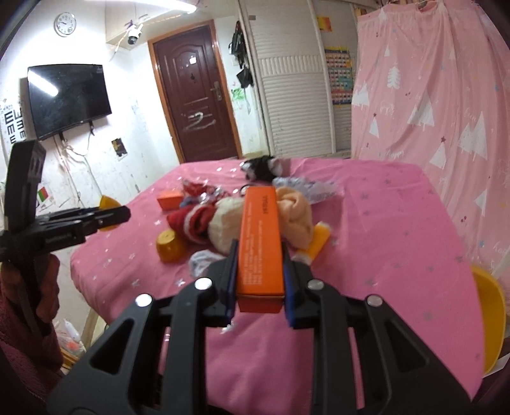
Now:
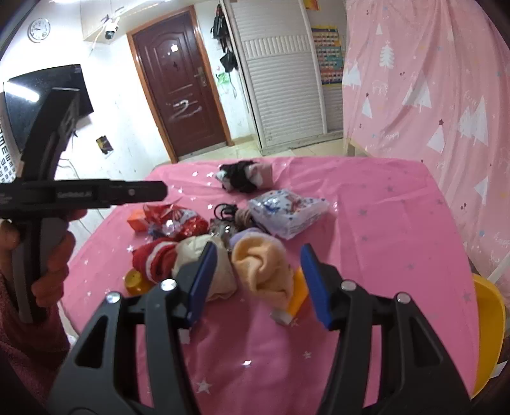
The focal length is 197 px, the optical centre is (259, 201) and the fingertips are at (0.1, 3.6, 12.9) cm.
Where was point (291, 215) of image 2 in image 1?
[310, 185]
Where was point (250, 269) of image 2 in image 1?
[284, 207]
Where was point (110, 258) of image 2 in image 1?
[136, 230]
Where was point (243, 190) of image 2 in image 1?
[264, 179]
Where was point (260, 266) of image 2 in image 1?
[293, 204]
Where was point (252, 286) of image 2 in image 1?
[286, 219]
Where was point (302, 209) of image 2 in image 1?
[318, 184]
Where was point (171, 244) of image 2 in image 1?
[208, 205]
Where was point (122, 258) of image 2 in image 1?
[150, 230]
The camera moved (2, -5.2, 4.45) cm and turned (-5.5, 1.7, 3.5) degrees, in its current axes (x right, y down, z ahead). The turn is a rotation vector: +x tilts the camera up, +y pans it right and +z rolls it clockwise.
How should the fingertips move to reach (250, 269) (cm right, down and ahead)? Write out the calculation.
In image 1: (284, 207)
Lens distortion: small
With the camera's turn undone = (284, 207) rotated by (5.5, -1.7, -3.5) degrees = (278, 187)
Parallax in y = 187 − 269 = -82 px
Pixels from centre = 187 − 201 = -14 px
Depth = (focal length × move down − pixels from centre × move ahead) ÷ parallax = (197 × (-5.2) − (-14) × 4.45) ÷ (-82) = (-1024.4 − (-62.3)) ÷ (-82) = -962.1 ÷ (-82) = 11.7 cm
Right of the camera ≈ -0.6 cm
Down from the camera ≈ 4.3 cm
Offset = (right, down, depth) − fingertips = (-0.6, 4.3, 11.7) − (0.1, 3.6, 12.9) = (-0.7, 0.7, -1.2) cm
Would closing now pinch that exact spot? yes
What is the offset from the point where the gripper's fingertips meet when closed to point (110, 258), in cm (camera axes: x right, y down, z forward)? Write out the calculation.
In image 1: (136, 230)
Lens distortion: too large to triangulate
Estimated depth ≈ 22.4 cm
Right of the camera ≈ -22.3 cm
Down from the camera ≈ 8.6 cm
Offset = (right, down, depth) − fingertips = (-22.3, 8.6, 22.4) − (0.1, 3.6, 12.9) = (-22.4, 5.0, 9.5) cm
Would closing now pinch that exact spot? no
